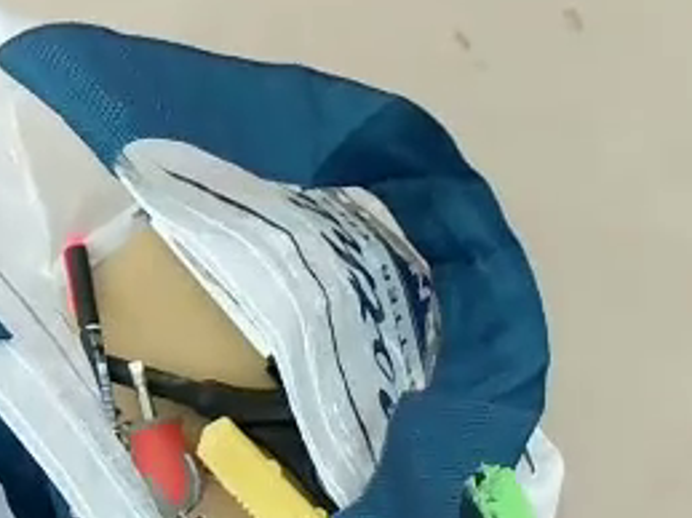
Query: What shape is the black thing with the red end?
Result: It is long, thin and straight, like a pen.
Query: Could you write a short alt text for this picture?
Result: An open blue and white bag on a beige surface, with a red-handled tool, a yellow object and other items inside.
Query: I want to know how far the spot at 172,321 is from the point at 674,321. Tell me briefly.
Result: It's about 249mm.
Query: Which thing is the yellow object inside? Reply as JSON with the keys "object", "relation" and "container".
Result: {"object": "yellow object", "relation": "in", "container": "bag"}
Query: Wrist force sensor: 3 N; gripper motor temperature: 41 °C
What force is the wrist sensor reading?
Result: 3 N
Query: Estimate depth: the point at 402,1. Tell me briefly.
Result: Looks like 487mm.
